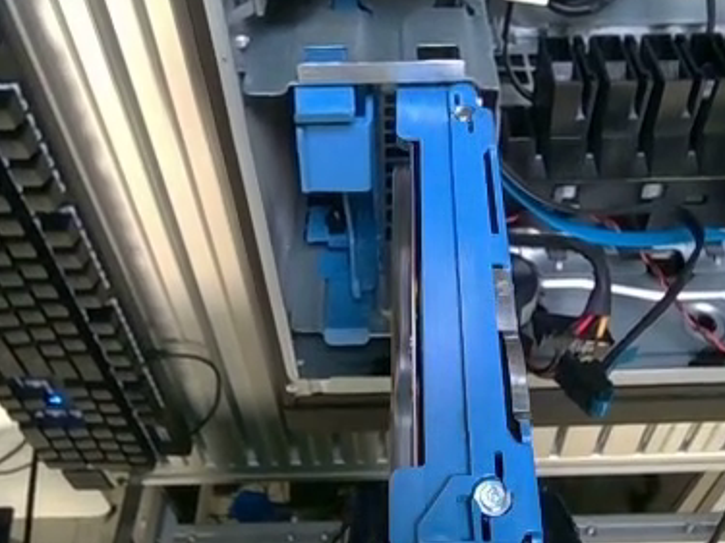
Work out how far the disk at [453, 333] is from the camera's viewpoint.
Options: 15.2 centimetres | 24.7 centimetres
15.2 centimetres
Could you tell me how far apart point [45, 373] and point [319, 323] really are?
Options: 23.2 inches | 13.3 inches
13.3 inches
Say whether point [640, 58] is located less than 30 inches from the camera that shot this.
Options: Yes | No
Yes
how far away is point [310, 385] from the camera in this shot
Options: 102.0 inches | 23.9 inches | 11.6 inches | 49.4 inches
11.6 inches
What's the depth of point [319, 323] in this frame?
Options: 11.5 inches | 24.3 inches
11.5 inches
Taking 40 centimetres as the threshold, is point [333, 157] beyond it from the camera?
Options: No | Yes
No
